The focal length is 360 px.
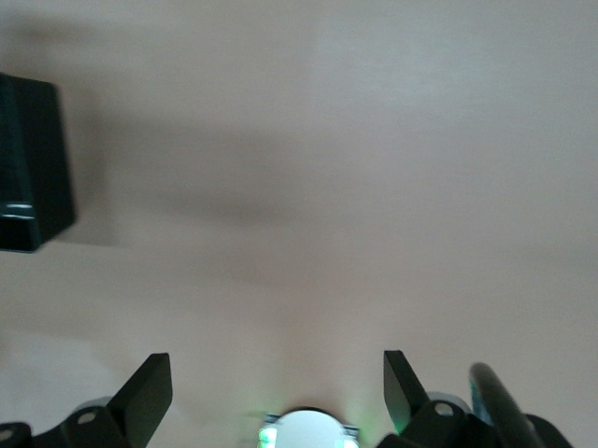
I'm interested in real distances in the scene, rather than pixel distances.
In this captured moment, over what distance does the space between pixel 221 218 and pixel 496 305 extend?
18.71 inches

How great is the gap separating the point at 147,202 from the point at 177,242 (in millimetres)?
82

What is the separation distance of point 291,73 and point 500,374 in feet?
2.041

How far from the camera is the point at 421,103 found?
50.1 cm

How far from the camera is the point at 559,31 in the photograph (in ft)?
1.506

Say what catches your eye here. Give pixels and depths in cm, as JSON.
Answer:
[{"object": "box", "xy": [29, 169], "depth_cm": 49.1}]

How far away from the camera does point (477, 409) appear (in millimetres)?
120

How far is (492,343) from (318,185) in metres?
0.411

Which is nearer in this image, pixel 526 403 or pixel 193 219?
pixel 193 219

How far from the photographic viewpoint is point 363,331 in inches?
25.01

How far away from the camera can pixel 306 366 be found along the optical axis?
2.201 feet

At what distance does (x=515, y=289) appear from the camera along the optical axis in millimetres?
585

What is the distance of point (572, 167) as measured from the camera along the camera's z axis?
51.4cm

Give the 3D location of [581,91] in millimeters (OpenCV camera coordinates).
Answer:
(375, -180, 480)

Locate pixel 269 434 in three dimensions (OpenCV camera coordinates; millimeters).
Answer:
(-62, 407, 697)

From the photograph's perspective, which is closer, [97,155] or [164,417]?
[97,155]

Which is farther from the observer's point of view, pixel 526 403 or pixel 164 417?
pixel 164 417

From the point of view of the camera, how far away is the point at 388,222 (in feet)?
1.849
